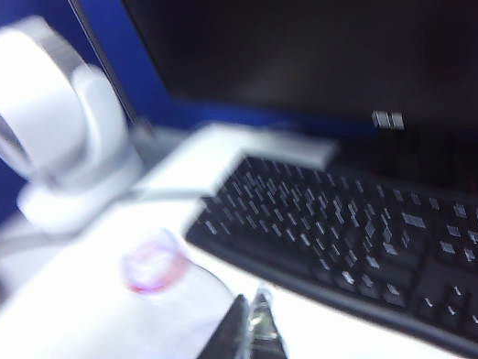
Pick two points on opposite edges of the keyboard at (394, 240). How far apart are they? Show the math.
Physical size ≈ 14.8 cm
Edges: (374, 322), (408, 185)
Size in pixels = √((408 - 374)² + (322 - 185)²) = 141 px
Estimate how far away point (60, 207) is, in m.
0.67
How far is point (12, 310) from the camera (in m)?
0.50
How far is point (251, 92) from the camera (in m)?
0.47
